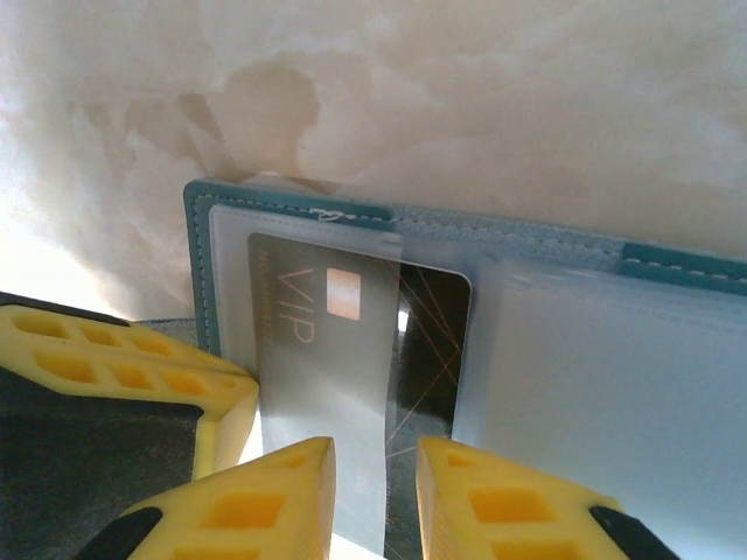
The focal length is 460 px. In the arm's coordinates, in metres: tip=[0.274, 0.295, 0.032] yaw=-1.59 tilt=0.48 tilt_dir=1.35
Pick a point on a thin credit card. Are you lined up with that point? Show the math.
Thin credit card: pixel (358, 333)
Spot straight below the gripper: (402, 423)
Gap right in the image ≈ -0.011 m
Gap up in the image ≈ 0.020 m
Image right, in the arm's axes = (cos(yaw), sin(yaw)) = (cos(-1.59), sin(-1.59)) = (-0.019, -1.000)
Image up, in the arm's axes = (-sin(yaw), cos(yaw)) = (1.000, -0.019)
Move = gap right × image right + gap up × image up = -0.011 × (-0.019, -1.000) + 0.020 × (1.000, -0.019) = (0.020, 0.011) m
New position = tip + move = (0.274, 0.295) + (0.020, 0.011) = (0.294, 0.306) m
Distance to move = √(0.020² + 0.011²) = 0.023 m
Lined up (within 0.02 m)? 0.023 ≥ 0.02, so no
